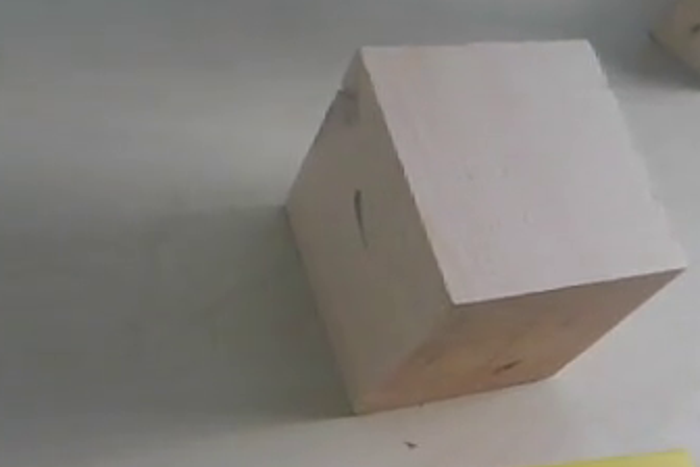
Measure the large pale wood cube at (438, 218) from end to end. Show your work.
True size ≈ 10.8 cm
Edge pixels: (306, 265), (635, 150)
Size in pixels = √((635 − 306)² + (265 − 150)²) = 349 px
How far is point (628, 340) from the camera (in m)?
0.378
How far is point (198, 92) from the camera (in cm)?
36.0
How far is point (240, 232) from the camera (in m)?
0.342
